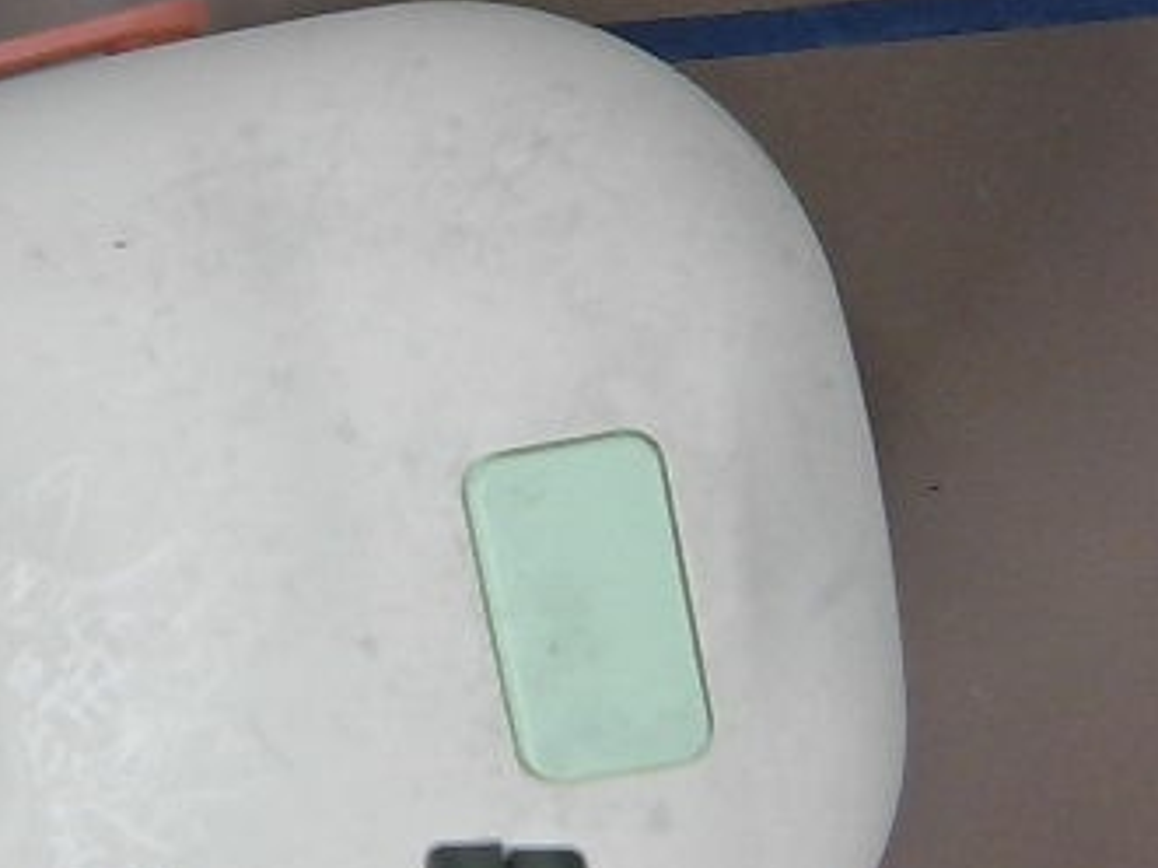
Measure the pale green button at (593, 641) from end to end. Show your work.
Actual size ≈ 4.4 cm
Edge pixels: (558, 445), (618, 772)
Apparent size = √((618 − 558)² + (772 − 445)²) = 332 px
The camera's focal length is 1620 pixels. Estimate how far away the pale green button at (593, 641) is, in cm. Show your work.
Distance = focal length × actual size ÷ apparent size = 1620 × 4.4 ÷ 332 = 21.5 cm
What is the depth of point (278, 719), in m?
0.214
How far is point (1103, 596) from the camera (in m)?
0.377
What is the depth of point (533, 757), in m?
0.210
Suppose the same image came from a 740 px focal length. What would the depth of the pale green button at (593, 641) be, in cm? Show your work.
Distance = focal length × actual size ÷ apparent size = 740 × 4.4 ÷ 332 = 9.8 cm
